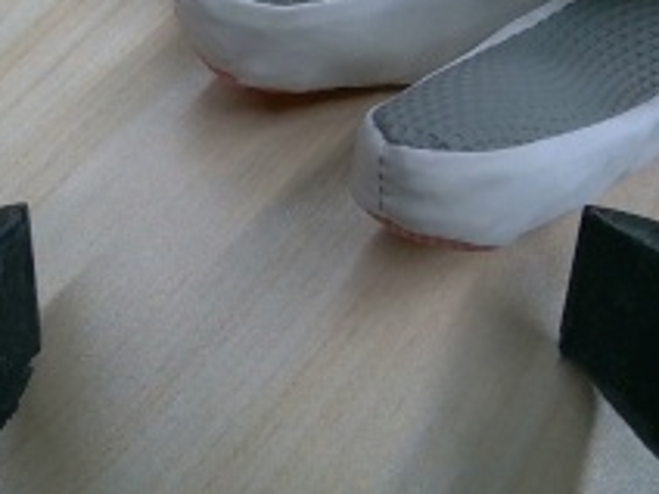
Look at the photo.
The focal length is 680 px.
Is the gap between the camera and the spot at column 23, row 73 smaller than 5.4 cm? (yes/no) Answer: No
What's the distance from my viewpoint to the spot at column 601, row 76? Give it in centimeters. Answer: 10.0 cm
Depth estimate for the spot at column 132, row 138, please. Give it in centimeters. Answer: 11.6 cm
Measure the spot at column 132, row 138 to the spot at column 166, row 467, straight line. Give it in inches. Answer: 2.2 in
